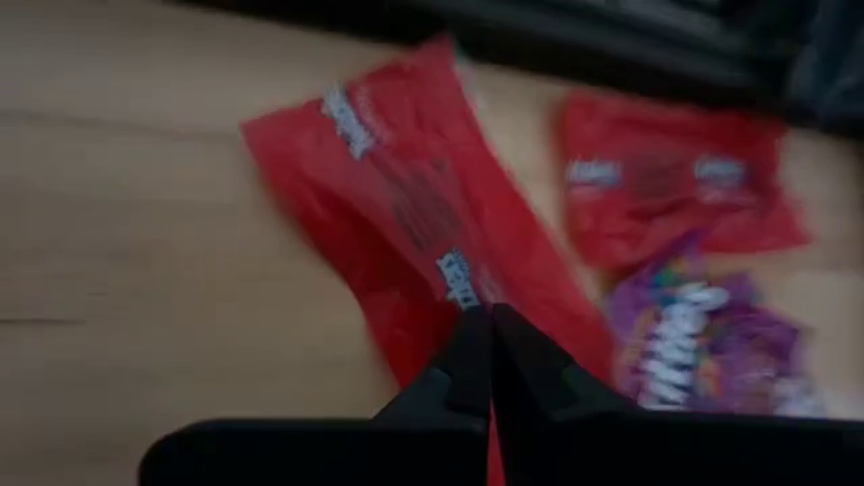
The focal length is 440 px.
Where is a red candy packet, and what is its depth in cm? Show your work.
Location: (385, 176)
Opposite edges: (354, 293), (521, 200)
Size in the image = √((521 - 354)² + (293 - 200)²) = 191 px
True size ≈ 5.3 cm
Depth = focal length × true size / size in the image = 440 × 5.3 / 191 = 12.2 cm
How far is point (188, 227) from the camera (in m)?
0.101
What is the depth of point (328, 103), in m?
0.114
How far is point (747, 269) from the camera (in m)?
0.160
